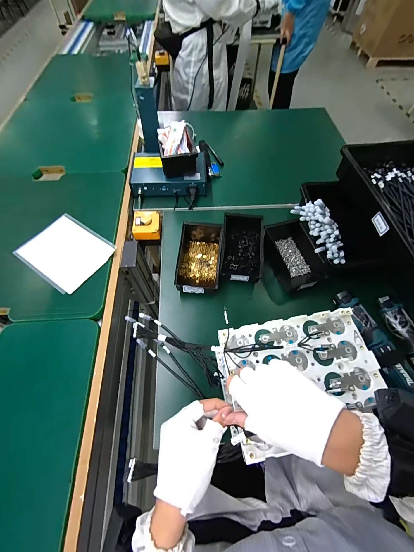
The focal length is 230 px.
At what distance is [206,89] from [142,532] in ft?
5.23

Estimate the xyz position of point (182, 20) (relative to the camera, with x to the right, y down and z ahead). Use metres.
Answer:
(-0.109, -1.133, 1.028)

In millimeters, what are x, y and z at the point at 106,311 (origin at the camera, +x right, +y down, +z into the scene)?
(-220, 78, 511)

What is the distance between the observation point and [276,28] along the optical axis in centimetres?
147.4

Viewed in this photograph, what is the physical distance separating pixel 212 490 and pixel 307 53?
7.539 ft

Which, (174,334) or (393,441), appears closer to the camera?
(393,441)

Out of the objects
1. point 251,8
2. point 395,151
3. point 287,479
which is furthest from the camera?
point 251,8

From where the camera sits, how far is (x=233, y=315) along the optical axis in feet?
1.86

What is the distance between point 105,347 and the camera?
1.564 ft

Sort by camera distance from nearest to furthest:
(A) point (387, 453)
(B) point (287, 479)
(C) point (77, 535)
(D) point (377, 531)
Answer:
(A) point (387, 453)
(D) point (377, 531)
(C) point (77, 535)
(B) point (287, 479)

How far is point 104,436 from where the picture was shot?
447 millimetres

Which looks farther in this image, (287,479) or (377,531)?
(287,479)

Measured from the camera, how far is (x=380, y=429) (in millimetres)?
225

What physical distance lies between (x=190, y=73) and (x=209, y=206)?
896 mm

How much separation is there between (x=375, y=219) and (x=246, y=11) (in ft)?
3.48

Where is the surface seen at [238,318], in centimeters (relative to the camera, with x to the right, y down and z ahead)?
(7.7, 10.3, 56.8)

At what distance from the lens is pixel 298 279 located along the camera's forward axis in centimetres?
62.9

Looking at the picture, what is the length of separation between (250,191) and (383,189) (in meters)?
0.85

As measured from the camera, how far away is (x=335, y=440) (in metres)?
0.23

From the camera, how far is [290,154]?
1.19 metres

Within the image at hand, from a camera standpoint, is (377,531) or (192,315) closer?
(377,531)

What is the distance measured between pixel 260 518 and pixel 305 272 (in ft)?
1.65

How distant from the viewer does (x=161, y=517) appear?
254mm
